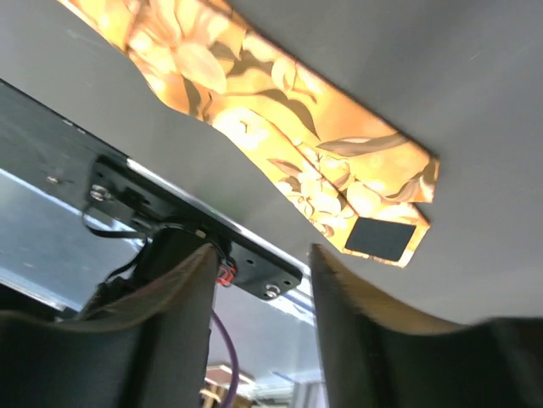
Prompt: Taking depth into account, what's the distance between the spot at (165,90) and the spot at (183,308)?
Response: My estimate is 5.0 inches.

Prompt: Which is at a greater distance from the camera, the spot at (165,90) or the spot at (183,308)?
Response: Farther: the spot at (165,90)

Prompt: Is it the case that the spot at (288,320) is closer to the camera than the spot at (31,41)? Return a boolean.
Response: False

Prompt: If you measured straight from the spot at (391,229) to the spot at (31,41) with a ruler, what would you get?
Response: It comes to 9.9 inches.

Prompt: Camera distance of the spot at (391,229)?
Response: The spot at (391,229) sits about 8.7 inches away.

